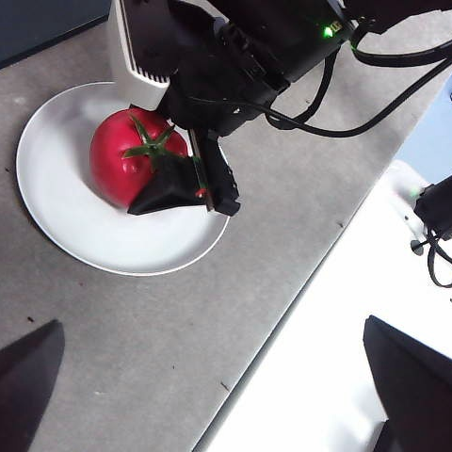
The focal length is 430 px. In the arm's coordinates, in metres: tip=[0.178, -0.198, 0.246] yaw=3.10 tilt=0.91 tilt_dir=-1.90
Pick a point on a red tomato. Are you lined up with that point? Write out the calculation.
Red tomato: at (121, 176)
Going straight down, the gripper lands at: (110, 409)
Offset right in the image ≈ -0.019 m, ignoring height (the point only appears right of the landing spot because of the viewpoint)
Offset up in the image ≈ 0.160 m
Image right, in the arm's axes = (cos(yaw), sin(yaw)) = (cos(3.10), sin(3.10)) = (-0.999, 0.042)
Image up, in the arm's axes = (-sin(yaw), cos(yaw)) = (-0.042, -0.999)
Move = offset right * image right + offset up * image up = -0.019 * (-0.999, 0.042) + 0.160 * (-0.042, -0.999) = (0.012, -0.161) m
New position = tip + move = (0.178, -0.198) + (0.012, -0.161) = (0.190, -0.359) m
Length of the move = sqrt(0.012^2 + (-0.161)^2) = 0.161 m
Lined up (within 0.02 m)? 0.161 >= 0.02, so no
